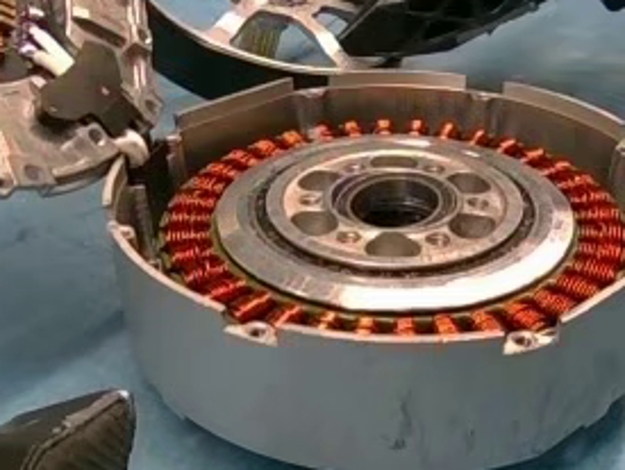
Out of the point at x=10, y=221 and the motor housing at x=396, y=300, closest to the camera is the motor housing at x=396, y=300.
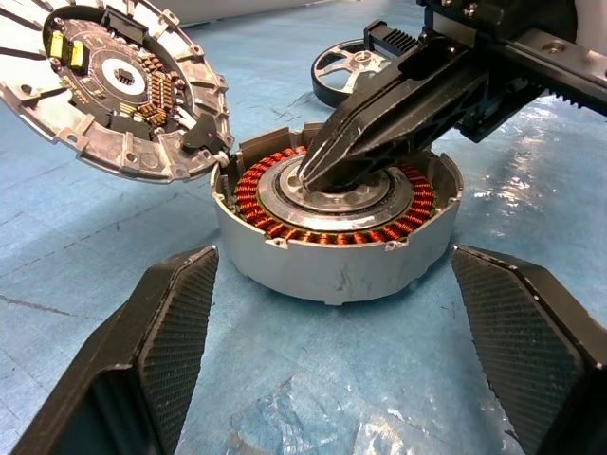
Out of the point at x=313, y=129 and the motor housing at x=334, y=232, closest to the camera is the motor housing at x=334, y=232.
